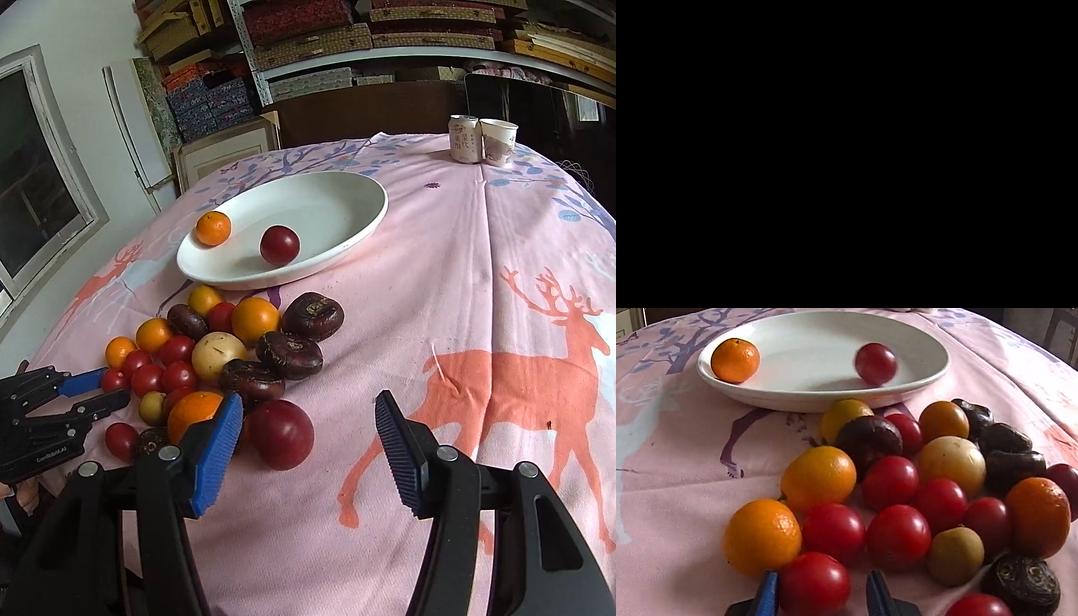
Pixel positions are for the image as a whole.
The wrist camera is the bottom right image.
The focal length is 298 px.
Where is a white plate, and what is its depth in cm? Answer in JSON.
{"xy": [923, 381], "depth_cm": 20.5}
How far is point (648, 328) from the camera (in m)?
0.516
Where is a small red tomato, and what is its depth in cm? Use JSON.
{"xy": [814, 588], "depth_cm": 11.2}
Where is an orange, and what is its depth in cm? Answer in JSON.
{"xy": [762, 536], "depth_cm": 12.2}
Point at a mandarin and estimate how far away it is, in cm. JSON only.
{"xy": [735, 360], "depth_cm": 24.3}
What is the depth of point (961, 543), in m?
0.124
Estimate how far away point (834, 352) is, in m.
0.316
